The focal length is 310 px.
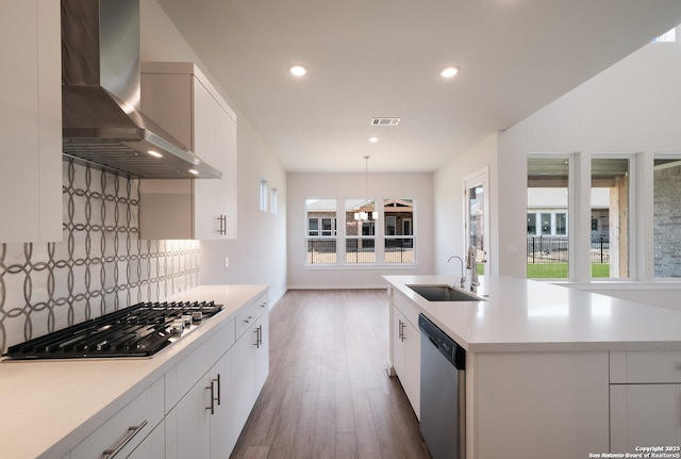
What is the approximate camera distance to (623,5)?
2.06 m

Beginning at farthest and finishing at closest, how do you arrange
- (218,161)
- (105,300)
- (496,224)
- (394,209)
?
(394,209) → (496,224) → (218,161) → (105,300)

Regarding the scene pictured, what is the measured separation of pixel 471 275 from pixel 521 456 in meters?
1.48

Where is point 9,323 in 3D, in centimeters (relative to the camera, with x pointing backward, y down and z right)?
(-115, 35, -125)

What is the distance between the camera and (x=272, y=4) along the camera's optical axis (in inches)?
79.2

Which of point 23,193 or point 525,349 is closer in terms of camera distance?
point 23,193

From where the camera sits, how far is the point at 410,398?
7.44 feet

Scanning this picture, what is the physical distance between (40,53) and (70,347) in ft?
3.27

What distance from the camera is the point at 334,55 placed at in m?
2.59

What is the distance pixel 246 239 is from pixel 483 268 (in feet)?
12.7

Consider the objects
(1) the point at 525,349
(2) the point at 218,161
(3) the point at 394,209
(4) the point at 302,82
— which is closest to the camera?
(1) the point at 525,349

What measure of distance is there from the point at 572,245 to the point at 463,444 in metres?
4.55

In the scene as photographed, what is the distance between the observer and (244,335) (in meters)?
2.03

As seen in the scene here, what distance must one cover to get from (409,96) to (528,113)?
1.68m

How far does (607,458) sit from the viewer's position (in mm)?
1236

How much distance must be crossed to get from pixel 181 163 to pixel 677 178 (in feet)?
22.0

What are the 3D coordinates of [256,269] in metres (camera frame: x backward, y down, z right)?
(-4.49, 0.59, -1.22)

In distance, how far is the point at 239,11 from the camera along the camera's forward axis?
6.78 ft

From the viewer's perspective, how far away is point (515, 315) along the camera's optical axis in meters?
1.63

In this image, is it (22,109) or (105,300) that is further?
(105,300)

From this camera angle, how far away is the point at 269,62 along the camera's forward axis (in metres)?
2.68

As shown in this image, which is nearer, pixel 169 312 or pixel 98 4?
pixel 98 4

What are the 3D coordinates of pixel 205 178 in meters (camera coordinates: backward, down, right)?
(-1.92, -0.32, -0.84)
